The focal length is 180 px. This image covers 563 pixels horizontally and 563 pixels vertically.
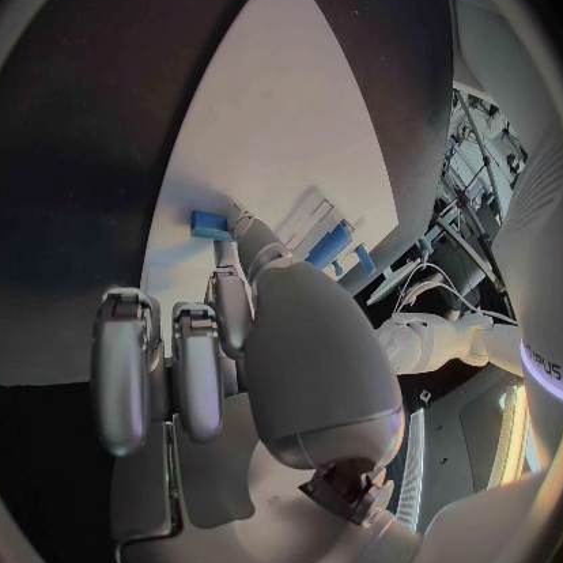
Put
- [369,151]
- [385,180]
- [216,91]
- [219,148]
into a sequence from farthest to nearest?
[385,180] > [369,151] > [219,148] > [216,91]

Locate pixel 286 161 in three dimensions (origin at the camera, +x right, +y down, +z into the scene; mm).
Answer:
(4, -66, 115)

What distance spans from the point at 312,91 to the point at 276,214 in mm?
81

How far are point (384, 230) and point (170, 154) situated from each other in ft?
1.135

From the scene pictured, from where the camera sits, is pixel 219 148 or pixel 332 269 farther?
pixel 332 269

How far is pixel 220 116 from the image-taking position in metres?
0.075

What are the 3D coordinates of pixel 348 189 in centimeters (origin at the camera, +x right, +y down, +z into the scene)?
(6.9, -7.4, 17.1)

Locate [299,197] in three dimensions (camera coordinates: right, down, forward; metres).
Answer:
(0.016, -0.056, 0.149)

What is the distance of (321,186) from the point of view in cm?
15.1

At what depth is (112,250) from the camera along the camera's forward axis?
0.093 metres

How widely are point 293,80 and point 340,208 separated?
0.129 meters

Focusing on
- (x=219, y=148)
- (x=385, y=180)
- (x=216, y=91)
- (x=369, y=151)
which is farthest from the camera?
(x=385, y=180)

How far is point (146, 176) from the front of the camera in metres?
0.078

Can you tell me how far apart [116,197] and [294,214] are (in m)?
0.137

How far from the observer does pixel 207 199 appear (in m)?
0.107

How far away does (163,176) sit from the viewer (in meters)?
0.083

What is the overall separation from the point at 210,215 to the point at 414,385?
373.8 cm

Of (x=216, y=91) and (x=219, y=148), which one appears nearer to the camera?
(x=216, y=91)

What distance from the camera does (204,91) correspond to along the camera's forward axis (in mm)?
62

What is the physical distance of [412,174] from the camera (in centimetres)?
21.8

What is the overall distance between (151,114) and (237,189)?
0.065 meters

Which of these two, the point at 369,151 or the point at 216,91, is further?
the point at 369,151

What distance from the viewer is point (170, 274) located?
0.138 meters
